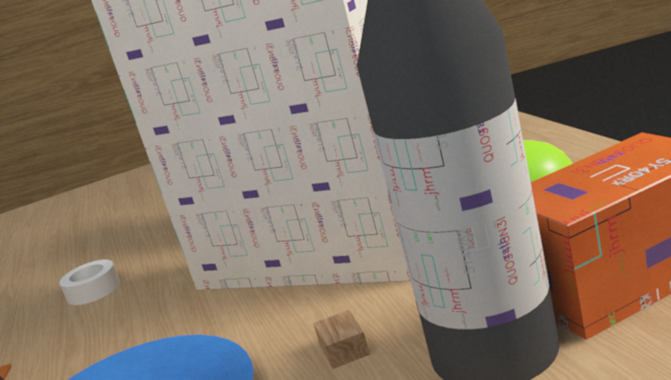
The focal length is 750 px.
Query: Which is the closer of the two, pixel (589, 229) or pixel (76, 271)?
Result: Pixel (589, 229) is closer.
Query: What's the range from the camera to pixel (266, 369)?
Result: About 49.3cm from the camera.
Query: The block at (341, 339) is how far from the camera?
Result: About 47.0cm from the camera.
